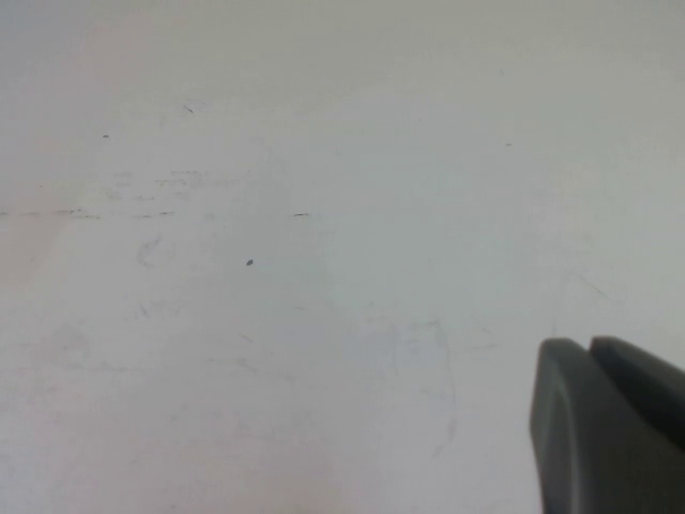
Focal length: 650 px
How far away from the viewer does the spot at x=364, y=282 sit? It's roughly 32.8cm from the lens.
Distance of the spot at x=186, y=352 relative to the spot at x=539, y=166? About 23.7cm.
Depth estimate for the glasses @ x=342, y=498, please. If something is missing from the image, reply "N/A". N/A
